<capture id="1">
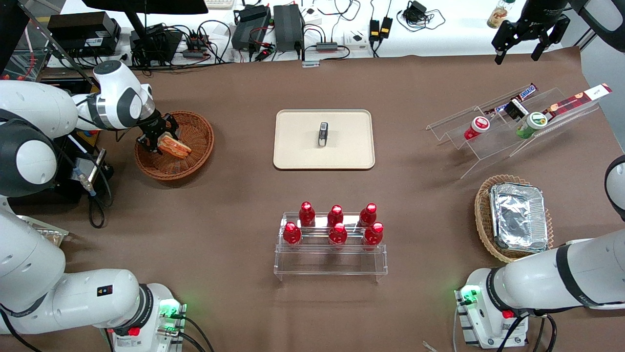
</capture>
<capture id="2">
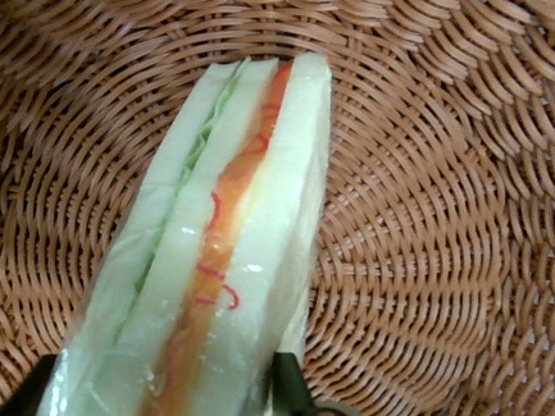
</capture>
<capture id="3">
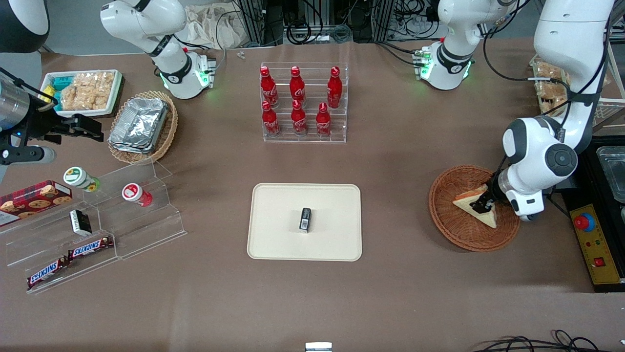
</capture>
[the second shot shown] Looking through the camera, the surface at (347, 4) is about 177 mm away.
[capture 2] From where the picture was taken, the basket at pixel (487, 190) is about 206 mm away.
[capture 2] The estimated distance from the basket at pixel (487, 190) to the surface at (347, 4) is 92 mm.
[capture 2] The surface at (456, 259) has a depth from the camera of 211 mm.
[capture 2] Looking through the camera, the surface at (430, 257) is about 211 mm away.
